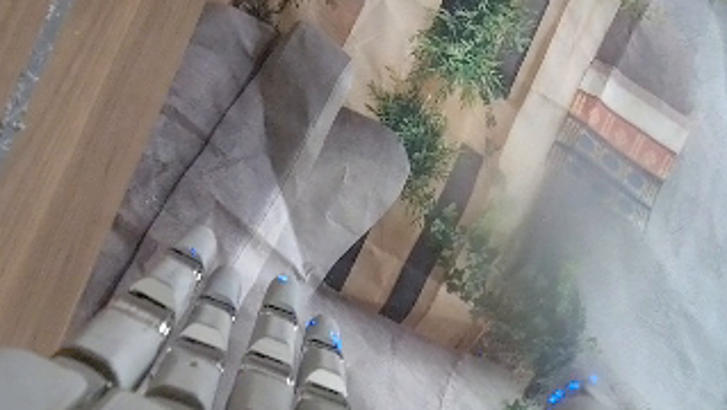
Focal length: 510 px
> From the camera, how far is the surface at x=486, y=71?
roughly 60.5 cm
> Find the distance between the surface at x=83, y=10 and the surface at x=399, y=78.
roughly 34.4 cm
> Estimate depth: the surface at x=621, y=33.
roughly 65.6 cm
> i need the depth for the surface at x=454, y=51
roughly 59.6 cm
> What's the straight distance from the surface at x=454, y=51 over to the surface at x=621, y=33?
roughly 20.0 cm
